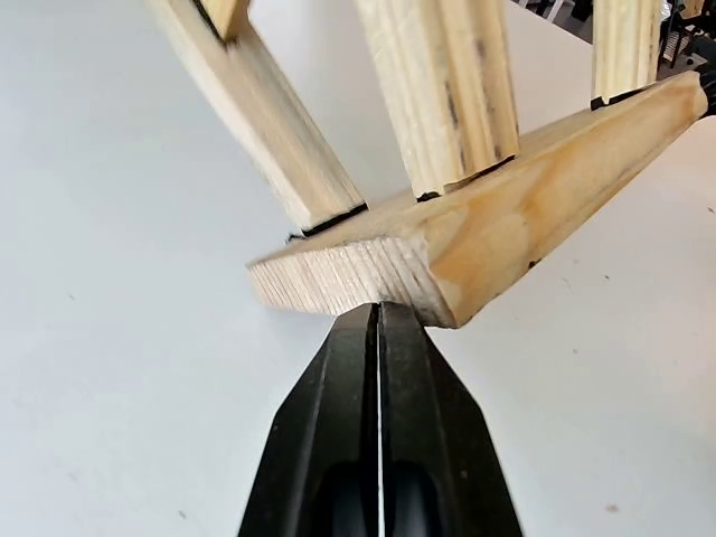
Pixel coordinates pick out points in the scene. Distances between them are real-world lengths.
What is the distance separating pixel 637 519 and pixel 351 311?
0.596 ft

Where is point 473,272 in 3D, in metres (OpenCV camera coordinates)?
(0.026, -0.005, 0.084)

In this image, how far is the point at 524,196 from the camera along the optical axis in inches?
3.55

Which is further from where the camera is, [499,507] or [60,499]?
[60,499]

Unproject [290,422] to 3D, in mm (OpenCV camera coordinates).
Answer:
(-14, 23, 61)

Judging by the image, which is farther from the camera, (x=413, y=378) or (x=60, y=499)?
(x=60, y=499)

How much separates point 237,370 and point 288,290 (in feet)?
0.144

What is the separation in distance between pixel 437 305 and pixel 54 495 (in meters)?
0.150

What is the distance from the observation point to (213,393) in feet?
0.475

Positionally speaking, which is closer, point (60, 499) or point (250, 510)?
point (250, 510)

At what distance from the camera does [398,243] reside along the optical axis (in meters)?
0.079

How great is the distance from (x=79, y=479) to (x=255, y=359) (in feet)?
0.239

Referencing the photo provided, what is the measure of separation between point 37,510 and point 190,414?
0.055m

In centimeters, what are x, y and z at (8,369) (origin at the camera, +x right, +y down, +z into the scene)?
(-14.8, 3.2, 13.7)

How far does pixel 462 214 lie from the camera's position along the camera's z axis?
0.267 feet

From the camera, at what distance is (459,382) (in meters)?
0.065

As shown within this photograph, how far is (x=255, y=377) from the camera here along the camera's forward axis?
0.501 ft

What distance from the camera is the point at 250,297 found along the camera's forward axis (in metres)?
0.176

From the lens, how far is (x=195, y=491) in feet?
0.409

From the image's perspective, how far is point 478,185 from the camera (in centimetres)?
9.3
